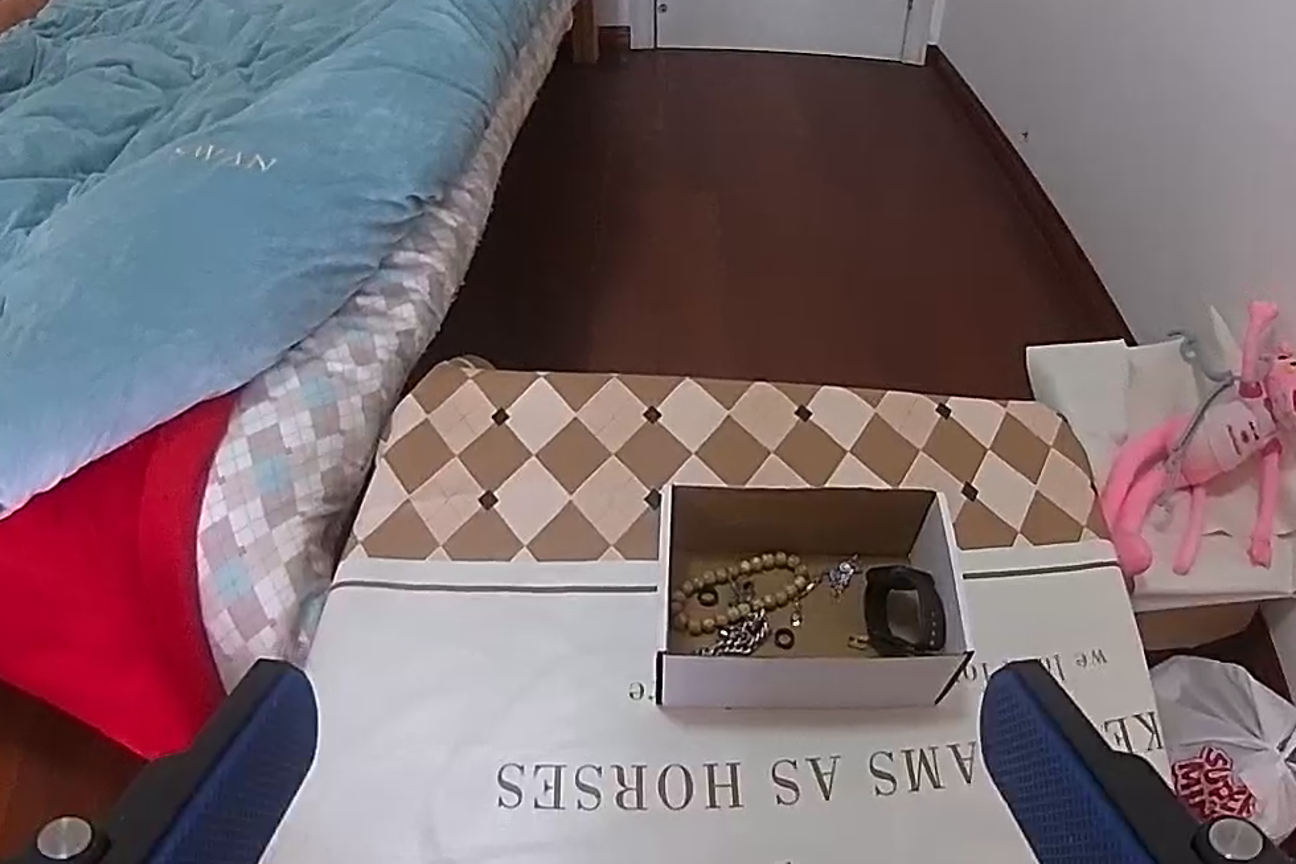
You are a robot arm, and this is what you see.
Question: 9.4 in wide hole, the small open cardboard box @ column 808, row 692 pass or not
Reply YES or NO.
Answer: YES

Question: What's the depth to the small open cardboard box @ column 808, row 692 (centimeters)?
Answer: The small open cardboard box @ column 808, row 692 sits about 45.8 cm away.

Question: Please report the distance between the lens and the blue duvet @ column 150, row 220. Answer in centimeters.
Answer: Its depth is about 54.7 cm.

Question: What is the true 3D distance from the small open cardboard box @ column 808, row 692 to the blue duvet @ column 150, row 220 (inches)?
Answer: 23.4 in or so.

